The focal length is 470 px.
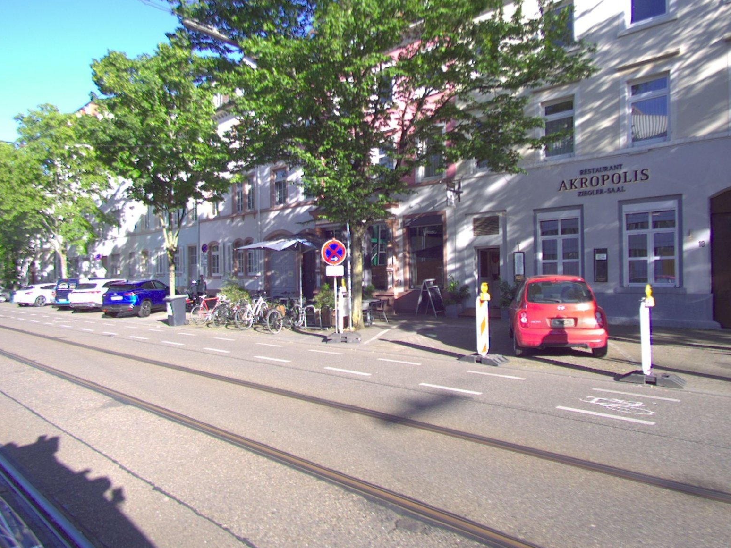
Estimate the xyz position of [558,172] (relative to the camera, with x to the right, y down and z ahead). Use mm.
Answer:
(5812, -2972, 14086)

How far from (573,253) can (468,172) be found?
14.5ft

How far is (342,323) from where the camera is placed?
44.1 feet

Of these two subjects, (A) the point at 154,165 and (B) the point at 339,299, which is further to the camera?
(A) the point at 154,165

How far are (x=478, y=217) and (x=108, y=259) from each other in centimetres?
3188

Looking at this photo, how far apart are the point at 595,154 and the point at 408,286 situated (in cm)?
763

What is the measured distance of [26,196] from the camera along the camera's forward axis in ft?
87.8

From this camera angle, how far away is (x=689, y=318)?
11.9m

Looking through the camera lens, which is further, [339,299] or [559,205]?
[559,205]

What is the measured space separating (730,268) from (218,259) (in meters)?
22.8

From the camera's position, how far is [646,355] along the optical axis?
7.97 m

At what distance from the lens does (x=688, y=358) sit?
7.69 m

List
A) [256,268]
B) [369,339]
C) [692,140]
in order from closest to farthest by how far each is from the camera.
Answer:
[369,339] < [692,140] < [256,268]

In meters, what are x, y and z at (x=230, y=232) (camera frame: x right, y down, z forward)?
(-7.38, -2.22, 25.82)

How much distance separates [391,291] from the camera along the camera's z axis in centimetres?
1809

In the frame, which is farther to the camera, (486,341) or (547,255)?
(547,255)

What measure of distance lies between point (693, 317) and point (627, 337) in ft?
11.4

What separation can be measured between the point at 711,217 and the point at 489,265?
25.1 ft

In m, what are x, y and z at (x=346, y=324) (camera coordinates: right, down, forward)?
(-0.53, 1.37, 13.17)

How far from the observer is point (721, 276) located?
11.7 metres

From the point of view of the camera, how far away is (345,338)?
11.0 m

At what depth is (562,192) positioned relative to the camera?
1403 cm

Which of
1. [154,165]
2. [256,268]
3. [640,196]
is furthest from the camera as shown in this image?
[256,268]
